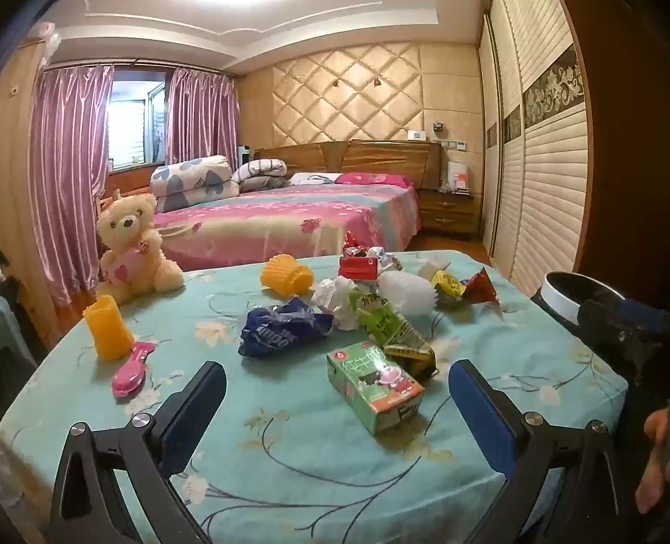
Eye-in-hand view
**Question:** Which of these is closer to the viewer: the surface at (x=238, y=197) or the surface at (x=363, y=415)?
**Answer:** the surface at (x=363, y=415)

**Question:** Report the point-to-point distance between the surface at (x=169, y=217) and the surface at (x=363, y=415).
**Answer:** 1.60 m

**Question:** Along the viewing direction, how far away is the surface at (x=451, y=193)?
**Answer:** 2.19 m

